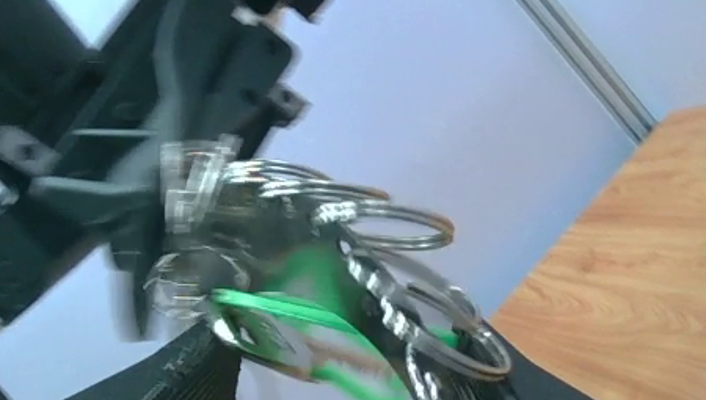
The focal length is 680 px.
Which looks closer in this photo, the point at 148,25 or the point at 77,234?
the point at 148,25

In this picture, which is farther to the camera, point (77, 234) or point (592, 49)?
point (592, 49)

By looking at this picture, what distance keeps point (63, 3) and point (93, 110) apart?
2.127ft

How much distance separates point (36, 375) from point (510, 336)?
560 mm

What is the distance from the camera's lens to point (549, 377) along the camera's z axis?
0.100 meters

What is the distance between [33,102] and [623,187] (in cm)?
74.2

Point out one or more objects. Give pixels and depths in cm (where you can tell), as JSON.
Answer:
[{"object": "ring", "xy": [451, 385]}, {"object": "green key", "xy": [317, 322], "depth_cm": 11.7}]

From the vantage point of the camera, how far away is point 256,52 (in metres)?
0.260

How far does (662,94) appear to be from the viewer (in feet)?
3.001

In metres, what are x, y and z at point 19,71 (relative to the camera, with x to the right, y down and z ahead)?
(-0.145, -0.056, 0.299)

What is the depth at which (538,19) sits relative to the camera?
94.5 cm

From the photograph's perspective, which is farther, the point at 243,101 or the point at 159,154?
the point at 243,101

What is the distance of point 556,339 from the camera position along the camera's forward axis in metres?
0.706

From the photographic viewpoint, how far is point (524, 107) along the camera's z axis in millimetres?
942

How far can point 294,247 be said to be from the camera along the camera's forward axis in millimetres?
128

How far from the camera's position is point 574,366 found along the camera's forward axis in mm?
644

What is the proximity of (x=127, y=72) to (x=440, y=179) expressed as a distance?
2.285 feet

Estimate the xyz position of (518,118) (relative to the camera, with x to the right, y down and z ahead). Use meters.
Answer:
(0.231, -0.113, 0.940)
